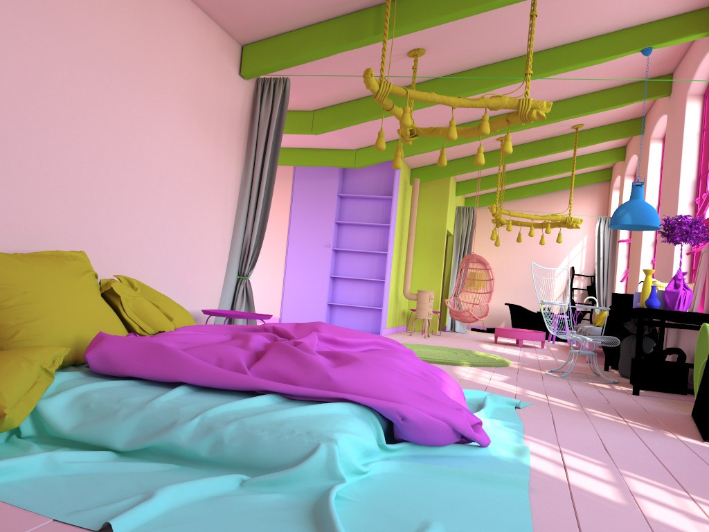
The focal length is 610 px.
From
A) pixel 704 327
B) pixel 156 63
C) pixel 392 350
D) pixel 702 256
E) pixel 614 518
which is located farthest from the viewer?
pixel 702 256

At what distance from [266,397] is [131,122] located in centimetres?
262

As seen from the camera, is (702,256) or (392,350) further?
(702,256)

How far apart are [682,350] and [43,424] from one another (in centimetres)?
602

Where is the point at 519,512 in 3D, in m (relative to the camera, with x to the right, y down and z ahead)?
(0.59, 0.86, 2.20)

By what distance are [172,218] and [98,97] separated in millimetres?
1184

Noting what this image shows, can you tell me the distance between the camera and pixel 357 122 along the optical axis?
25.1ft

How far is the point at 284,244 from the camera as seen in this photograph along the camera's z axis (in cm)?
1080

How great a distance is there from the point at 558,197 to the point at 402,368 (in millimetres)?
12656

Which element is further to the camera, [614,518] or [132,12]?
[132,12]

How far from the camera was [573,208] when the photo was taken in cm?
1473

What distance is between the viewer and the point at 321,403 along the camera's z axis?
2.74 metres

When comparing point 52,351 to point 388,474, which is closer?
point 388,474

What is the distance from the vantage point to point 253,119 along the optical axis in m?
6.12

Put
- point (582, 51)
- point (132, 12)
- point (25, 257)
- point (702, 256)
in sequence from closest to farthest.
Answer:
point (25, 257) → point (132, 12) → point (702, 256) → point (582, 51)

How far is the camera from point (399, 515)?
2.07 meters

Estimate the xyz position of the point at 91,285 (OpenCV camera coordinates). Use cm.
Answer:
(-143, 7, 334)

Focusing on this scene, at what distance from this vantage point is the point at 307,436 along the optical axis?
7.53 ft

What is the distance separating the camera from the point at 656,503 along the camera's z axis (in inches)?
97.2

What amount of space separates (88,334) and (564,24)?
224 inches

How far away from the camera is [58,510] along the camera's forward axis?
1.84 metres

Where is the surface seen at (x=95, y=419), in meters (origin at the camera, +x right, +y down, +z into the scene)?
(-1.05, 0.59, 2.48)

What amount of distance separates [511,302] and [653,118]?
622 cm
